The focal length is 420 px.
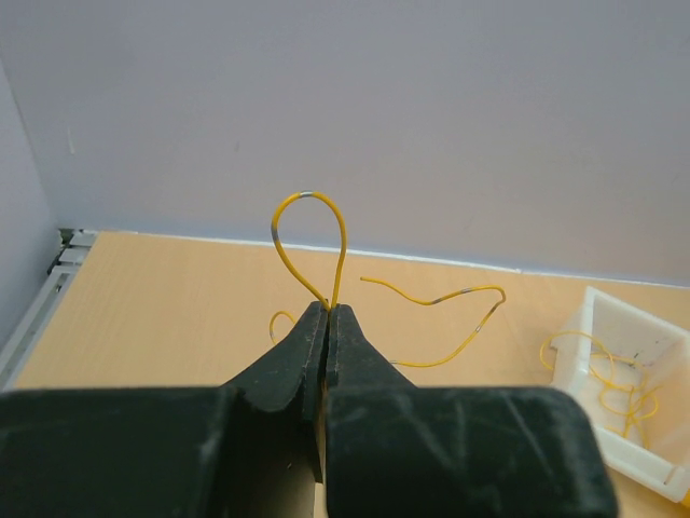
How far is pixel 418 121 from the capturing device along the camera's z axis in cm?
46.0

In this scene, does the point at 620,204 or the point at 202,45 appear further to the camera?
the point at 620,204

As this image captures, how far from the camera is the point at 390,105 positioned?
446 millimetres

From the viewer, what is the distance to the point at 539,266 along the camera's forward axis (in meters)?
0.623

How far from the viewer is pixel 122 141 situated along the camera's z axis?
1.485ft

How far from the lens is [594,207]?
0.558 meters

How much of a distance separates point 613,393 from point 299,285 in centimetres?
38.0

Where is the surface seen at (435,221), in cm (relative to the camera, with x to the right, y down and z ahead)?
(11.4, -5.7, 55.5)

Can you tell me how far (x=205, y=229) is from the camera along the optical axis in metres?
0.536

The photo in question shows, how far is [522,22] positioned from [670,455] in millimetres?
429

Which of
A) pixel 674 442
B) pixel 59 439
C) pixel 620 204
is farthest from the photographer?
pixel 620 204

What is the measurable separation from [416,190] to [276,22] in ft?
0.792

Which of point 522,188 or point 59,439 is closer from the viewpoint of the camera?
point 59,439

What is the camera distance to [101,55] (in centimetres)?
39.3

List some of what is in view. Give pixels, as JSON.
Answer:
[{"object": "yellow cable", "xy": [311, 199]}]

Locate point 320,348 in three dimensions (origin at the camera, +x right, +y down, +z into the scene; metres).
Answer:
(-0.007, 0.020, 0.101)

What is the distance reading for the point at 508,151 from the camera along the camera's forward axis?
0.493 metres

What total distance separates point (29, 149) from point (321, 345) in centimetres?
50.2
